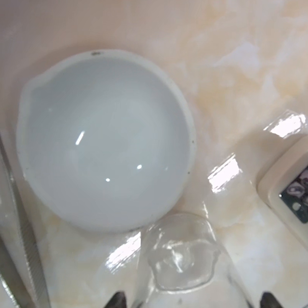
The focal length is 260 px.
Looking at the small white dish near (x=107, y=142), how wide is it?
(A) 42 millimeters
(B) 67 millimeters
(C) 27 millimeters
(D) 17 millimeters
B
